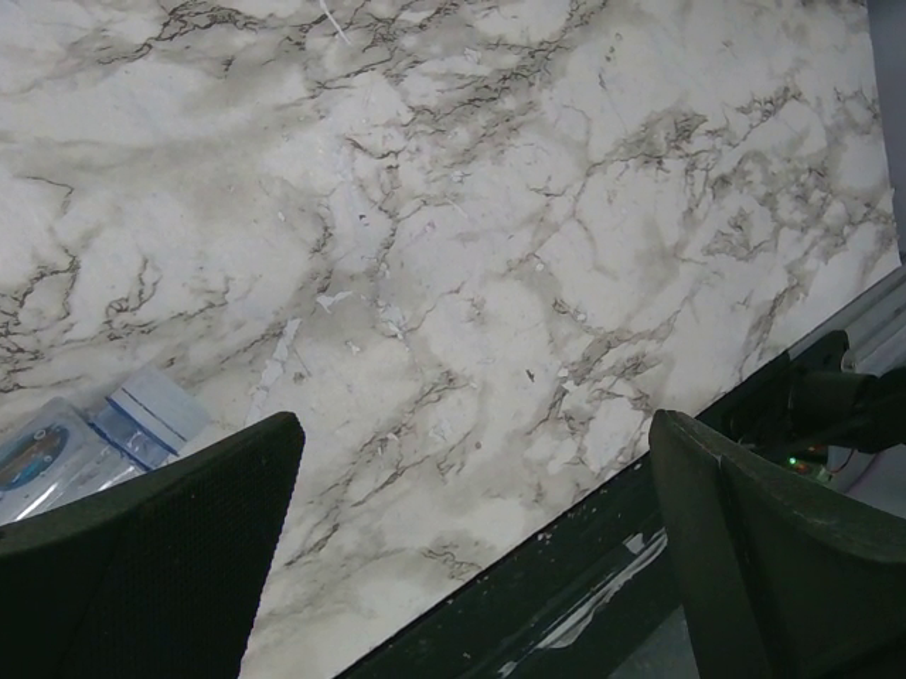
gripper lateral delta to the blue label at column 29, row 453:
left 16.2 centimeters
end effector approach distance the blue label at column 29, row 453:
3.0 centimeters
